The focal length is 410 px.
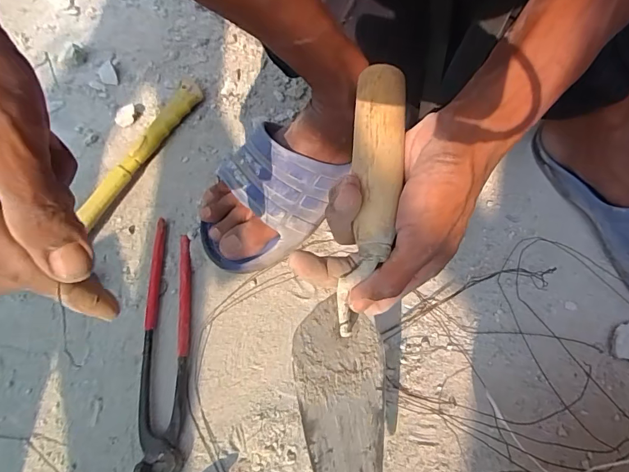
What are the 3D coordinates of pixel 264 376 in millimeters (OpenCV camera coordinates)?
(-41, 122, 350)

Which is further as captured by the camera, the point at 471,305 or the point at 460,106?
the point at 471,305

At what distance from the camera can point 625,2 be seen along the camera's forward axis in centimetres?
21.0

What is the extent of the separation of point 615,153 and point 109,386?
0.48m

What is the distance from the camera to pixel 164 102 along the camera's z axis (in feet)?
1.77

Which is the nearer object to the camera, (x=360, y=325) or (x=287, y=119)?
(x=360, y=325)

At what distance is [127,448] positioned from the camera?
33.6 centimetres

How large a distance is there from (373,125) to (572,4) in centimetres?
12.8

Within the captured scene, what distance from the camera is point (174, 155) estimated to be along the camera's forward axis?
500 millimetres

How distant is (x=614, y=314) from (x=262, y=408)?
314 mm

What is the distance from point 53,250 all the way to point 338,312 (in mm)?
153

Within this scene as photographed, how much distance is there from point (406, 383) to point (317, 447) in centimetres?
12.9

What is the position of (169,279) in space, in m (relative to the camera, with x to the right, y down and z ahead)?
(-0.137, 0.044, 0.414)

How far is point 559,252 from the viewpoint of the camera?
0.36 metres

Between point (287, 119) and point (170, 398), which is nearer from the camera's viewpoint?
point (170, 398)

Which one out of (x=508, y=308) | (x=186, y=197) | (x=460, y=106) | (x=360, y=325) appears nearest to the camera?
(x=460, y=106)

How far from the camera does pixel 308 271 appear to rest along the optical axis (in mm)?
254

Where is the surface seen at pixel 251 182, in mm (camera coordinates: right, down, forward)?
(-57, -50, 402)

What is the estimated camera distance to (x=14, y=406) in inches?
14.49

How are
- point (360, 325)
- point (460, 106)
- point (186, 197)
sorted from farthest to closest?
point (186, 197) → point (360, 325) → point (460, 106)

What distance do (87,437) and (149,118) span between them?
0.36 meters

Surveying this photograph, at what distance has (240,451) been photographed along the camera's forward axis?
0.32 meters

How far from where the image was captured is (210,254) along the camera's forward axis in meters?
0.41
